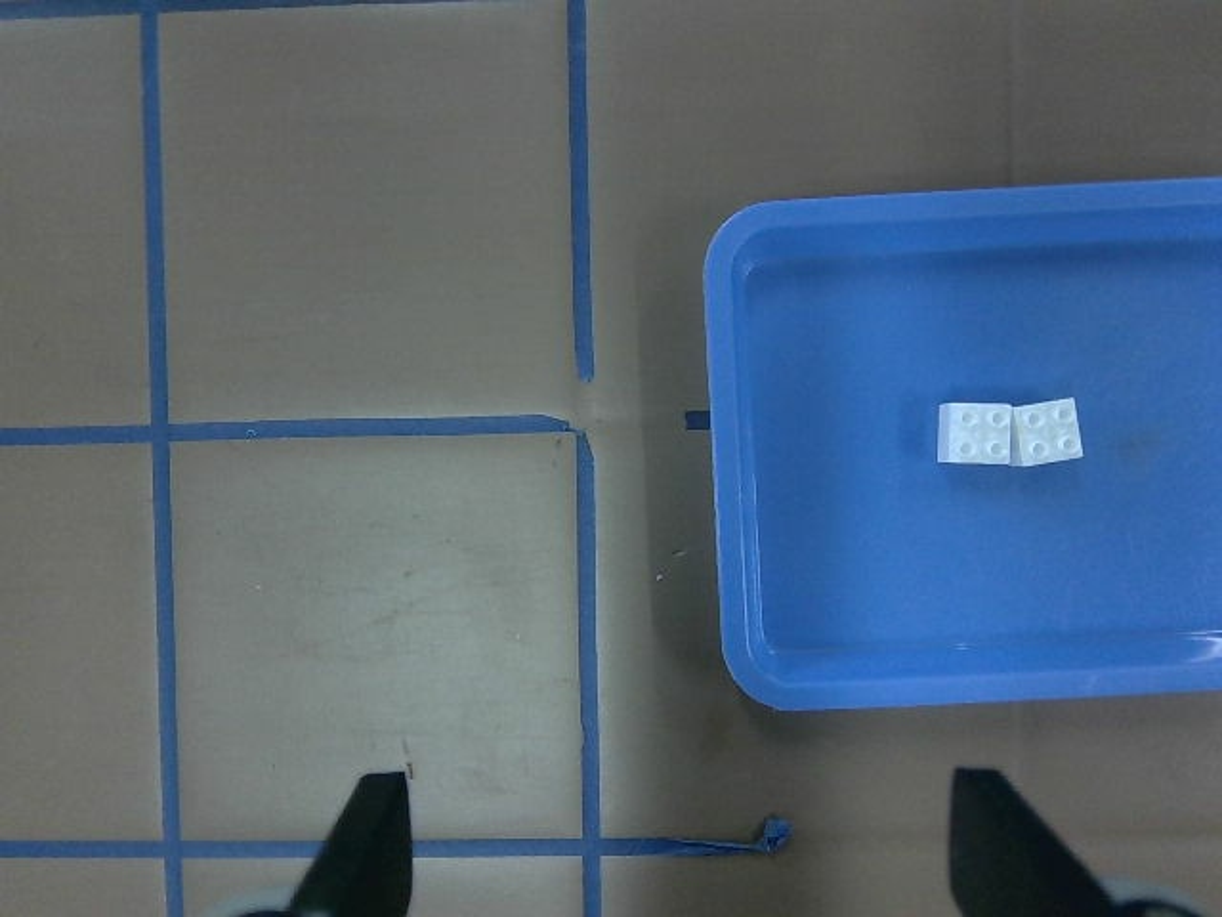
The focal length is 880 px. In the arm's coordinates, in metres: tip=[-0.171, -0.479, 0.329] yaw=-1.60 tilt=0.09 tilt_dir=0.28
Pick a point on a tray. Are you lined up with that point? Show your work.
Tray: at (892, 577)
Spot straight below the gripper: (655, 551)
Error right in the picture ~ 0.131 m
Error up in the picture ~ -0.015 m
Picture right, in the arm's axes = (cos(yaw), sin(yaw)) = (cos(-1.60), sin(-1.60)) = (-0.029, -1.000)
Picture up, in the arm's axes = (-sin(yaw), cos(yaw)) = (1.000, -0.029)
Move = error right * picture right + error up * picture up = 0.131 * (-0.029, -1.000) + (-0.015) * (1.000, -0.029) = (-0.019, -0.131) m
New position = tip + move = (-0.171, -0.479) + (-0.019, -0.131) = (-0.190, -0.610) m
Distance to move = sqrt((-0.019)**2 + (-0.131)**2) = 0.132 m
Lined up (within 0.02 m)? 0.132 >= 0.02, so no
